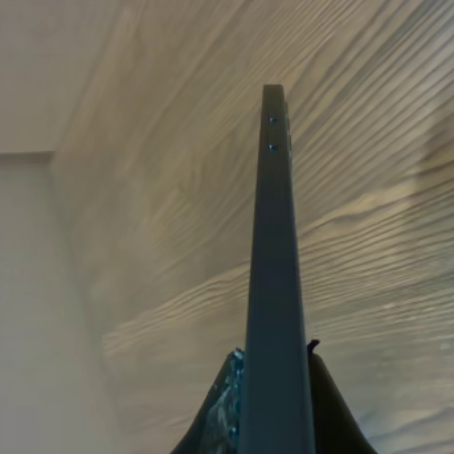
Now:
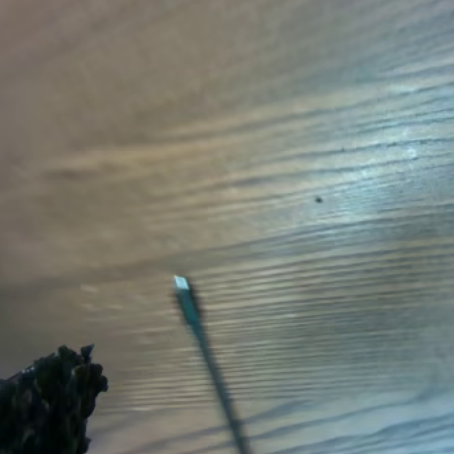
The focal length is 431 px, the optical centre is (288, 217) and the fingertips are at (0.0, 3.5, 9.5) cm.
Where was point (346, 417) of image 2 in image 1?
out of view
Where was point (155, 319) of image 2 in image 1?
[449, 327]
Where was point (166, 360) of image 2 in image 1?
out of view
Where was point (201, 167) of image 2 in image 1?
out of view
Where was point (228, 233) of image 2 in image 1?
out of view
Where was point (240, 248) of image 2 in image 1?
out of view
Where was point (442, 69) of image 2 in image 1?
out of view
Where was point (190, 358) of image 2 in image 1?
out of view
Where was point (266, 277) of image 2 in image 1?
out of view
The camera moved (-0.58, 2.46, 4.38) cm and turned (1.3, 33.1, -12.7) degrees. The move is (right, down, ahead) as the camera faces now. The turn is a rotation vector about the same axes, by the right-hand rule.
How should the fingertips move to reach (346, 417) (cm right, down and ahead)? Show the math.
In image 1: out of view, so can't triangulate
Estimated depth ≈ 22.8 cm
Right of the camera = (x - centre x) · depth / focal length = (346 - 288) · 22.8 / 431 = 3.1 cm
Down from the camera = (y - centre y) · depth / focal length = (417 - 217) · 22.8 / 431 = 10.6 cm
From the fingertips = (right, down, depth) - fingertips = (3.1, 10.6, 22.8) - (0.0, 3.5, 9.5) = (3.1, 7.1, 13.3) cm
Between the fingers? no
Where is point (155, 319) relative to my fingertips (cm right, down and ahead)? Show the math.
In image 1: (449, 327)
Lens distortion: small
With the camera's turn undone = (449, 327) rotated by (-1.3, -33.1, 12.7) degrees = (165, 339)
Disparity in y = 339 - 319 = 20 px
Pixels from centre = 339 - 217 = 122 px
Depth = (focal length · move down - pixels from centre · move ahead) / disparity = (431 · 2.46 - 122 · 4.38) / 20 = (1060.26 - 534.36) / 20 = 525.9 / 20 = 26.3 cm
Right of the camera = (x - centre x) · depth / focal length = (155 - 288) · 26.3 / 431 = -8.1 cm
Down from the camera = (y - centre y) · depth / focal length = (319 - 217) · 26.3 / 431 = 6.2 cm
From the fingertips = (right, down, depth) - fingertips = (-8.1, 6.2, 26.3) - (0.0, 3.5, 9.5) = (-8.1, 2.7, 16.8) cm
Between the fingers? no
